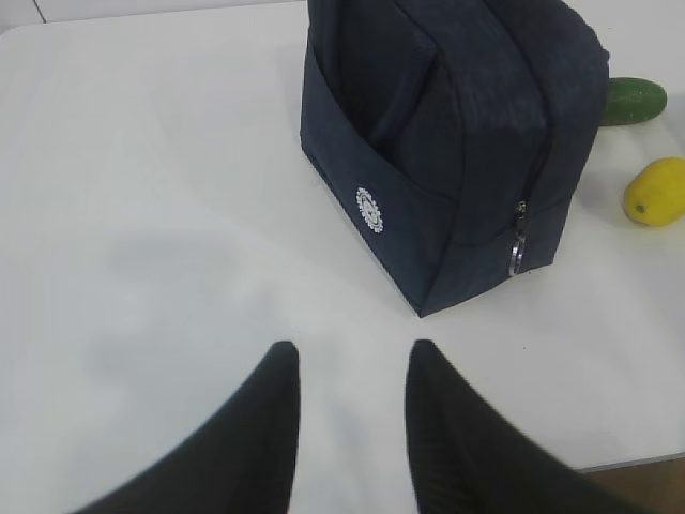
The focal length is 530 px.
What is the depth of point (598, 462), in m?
0.340
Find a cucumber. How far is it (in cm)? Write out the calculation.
Position in the image: (636, 101)
Opposite edges: (633, 78), (633, 123)
Apparent span = 123 - 78 = 45 px
Actual span ~ 4.4 cm
Distance = focal length * actual span / apparent span = 530 * 4.4 / 45 = 51.8 cm
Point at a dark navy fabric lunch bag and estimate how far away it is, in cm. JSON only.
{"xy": [453, 111], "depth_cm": 27.3}
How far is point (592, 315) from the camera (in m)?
0.404
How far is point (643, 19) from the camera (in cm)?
64.9
